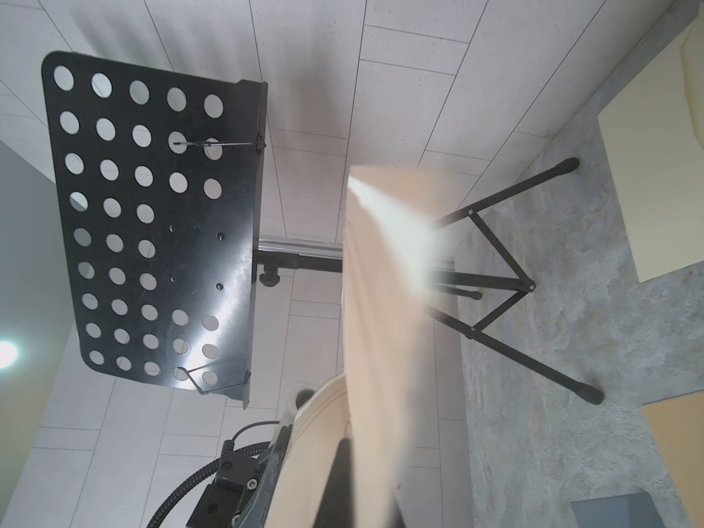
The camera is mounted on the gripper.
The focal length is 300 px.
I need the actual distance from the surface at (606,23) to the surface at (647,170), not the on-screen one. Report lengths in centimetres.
16.7
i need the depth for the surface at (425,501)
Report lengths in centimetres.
64.1
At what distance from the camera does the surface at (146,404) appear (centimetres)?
66.0
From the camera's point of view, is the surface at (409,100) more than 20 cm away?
yes
